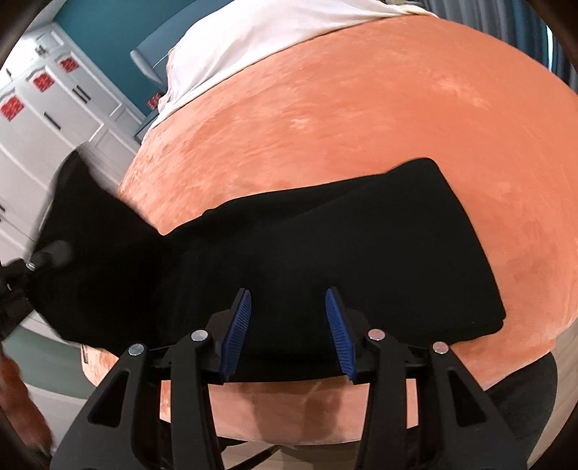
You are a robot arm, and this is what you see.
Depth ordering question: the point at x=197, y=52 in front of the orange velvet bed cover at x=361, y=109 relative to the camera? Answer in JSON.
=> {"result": false}
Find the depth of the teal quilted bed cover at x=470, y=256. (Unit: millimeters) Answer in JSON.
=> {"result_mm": null}
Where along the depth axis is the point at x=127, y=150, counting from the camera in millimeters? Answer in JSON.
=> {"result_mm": 1373}
